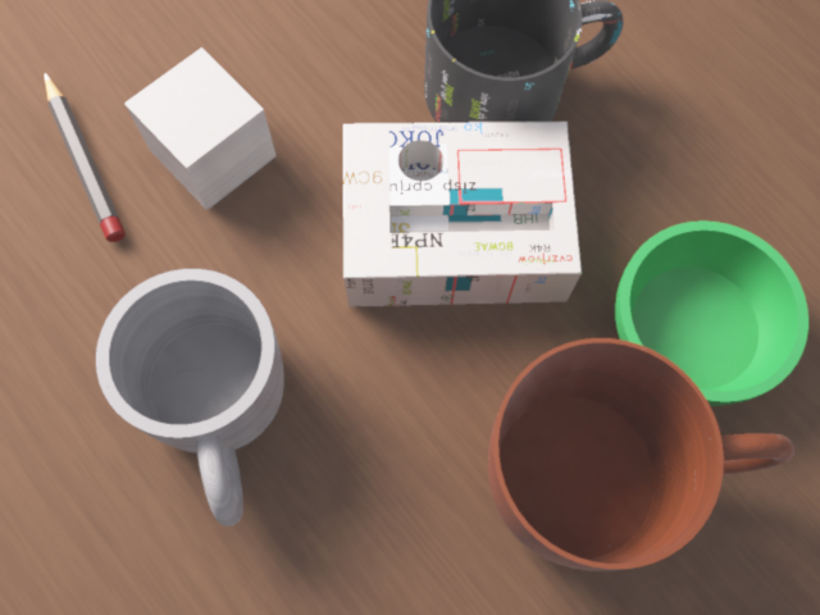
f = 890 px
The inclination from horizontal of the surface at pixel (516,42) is 0 degrees.
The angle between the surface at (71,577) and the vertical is 90 degrees.
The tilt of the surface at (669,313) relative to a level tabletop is 0 degrees.
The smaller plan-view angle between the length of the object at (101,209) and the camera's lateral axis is 63 degrees.
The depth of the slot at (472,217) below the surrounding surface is 1.2 centimeters.
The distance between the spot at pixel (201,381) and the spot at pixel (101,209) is 10.0 centimeters.
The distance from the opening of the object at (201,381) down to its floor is 5.2 centimeters.
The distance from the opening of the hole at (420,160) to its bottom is 2.2 centimeters.
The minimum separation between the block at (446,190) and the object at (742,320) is 1.9 centimeters.
